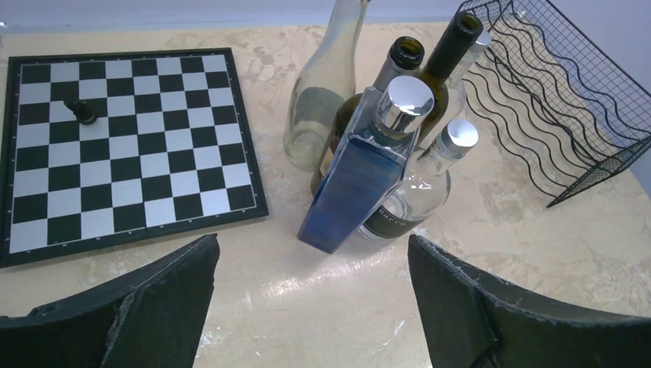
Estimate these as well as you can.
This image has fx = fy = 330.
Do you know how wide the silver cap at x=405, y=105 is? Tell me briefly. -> Best guess: 0.032 metres.
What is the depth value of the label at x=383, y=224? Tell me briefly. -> About 0.434 metres.
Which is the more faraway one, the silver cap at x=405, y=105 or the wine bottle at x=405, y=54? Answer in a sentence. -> My answer is the wine bottle.
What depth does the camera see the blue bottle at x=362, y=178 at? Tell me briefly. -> Somewhere near 0.275 metres.
